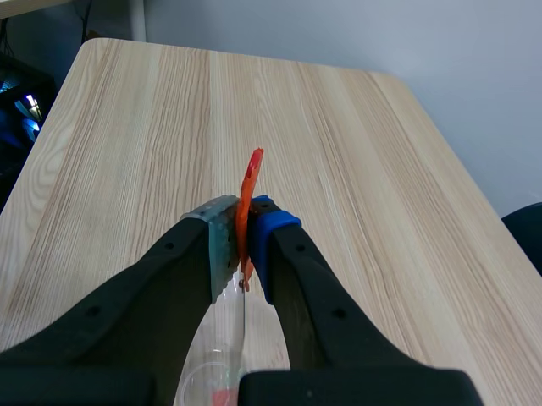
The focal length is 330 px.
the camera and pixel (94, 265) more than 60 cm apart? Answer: No.
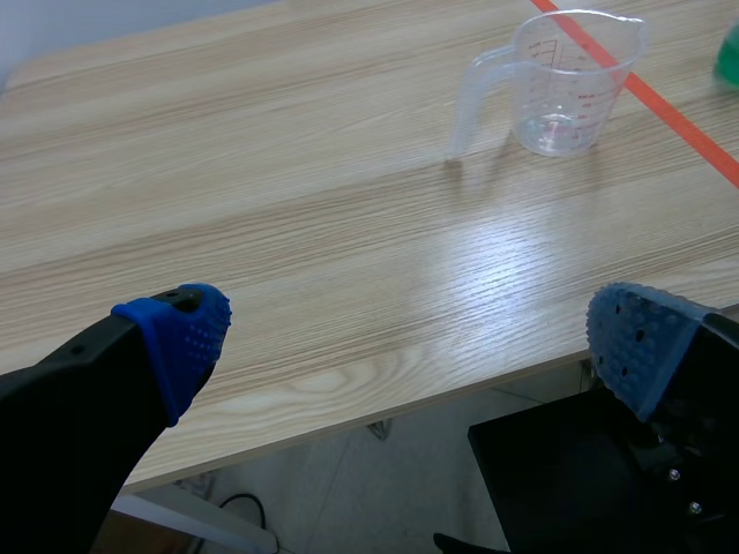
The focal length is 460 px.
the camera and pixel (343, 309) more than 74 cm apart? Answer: No.
